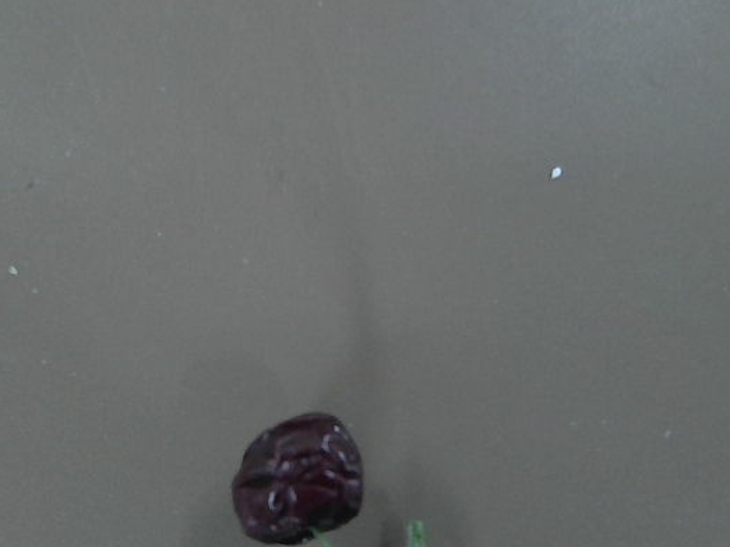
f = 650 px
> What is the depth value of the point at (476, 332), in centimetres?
17.5
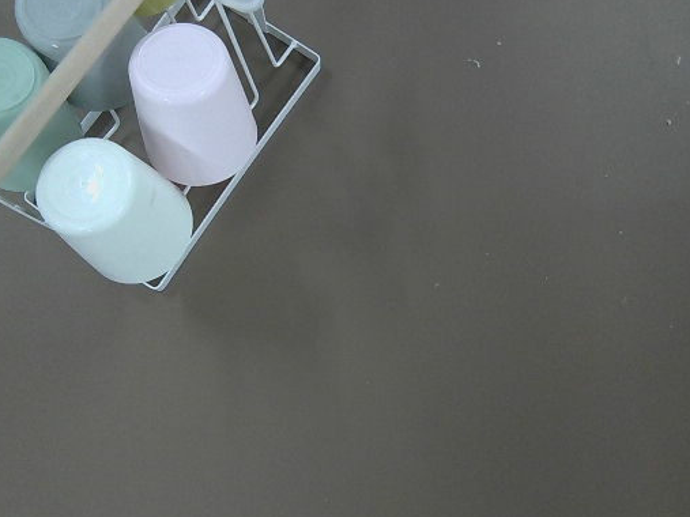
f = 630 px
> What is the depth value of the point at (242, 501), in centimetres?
46.2
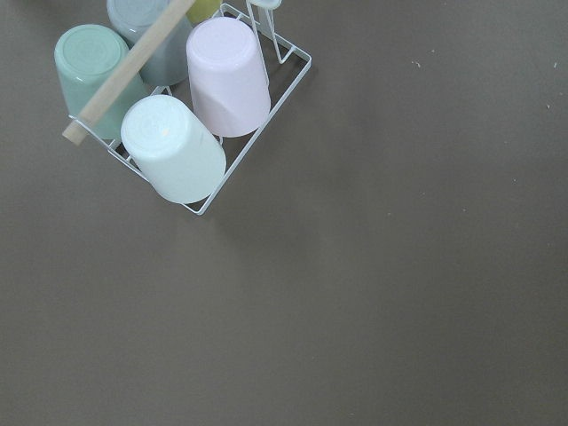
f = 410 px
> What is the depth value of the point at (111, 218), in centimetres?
46.6
